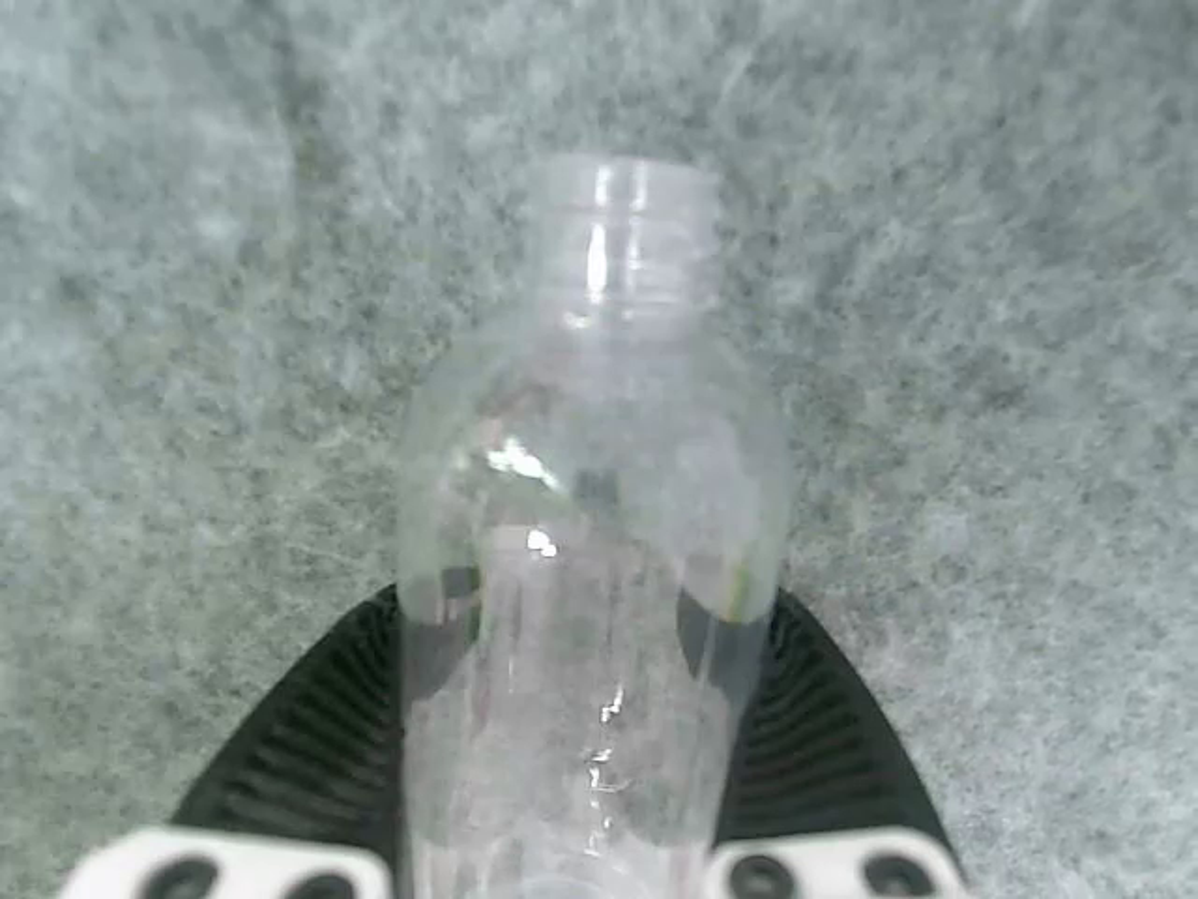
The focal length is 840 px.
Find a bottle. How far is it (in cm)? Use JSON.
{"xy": [596, 497], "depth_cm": 10.8}
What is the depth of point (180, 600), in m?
0.126
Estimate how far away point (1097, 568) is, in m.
0.130
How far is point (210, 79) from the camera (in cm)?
9.9
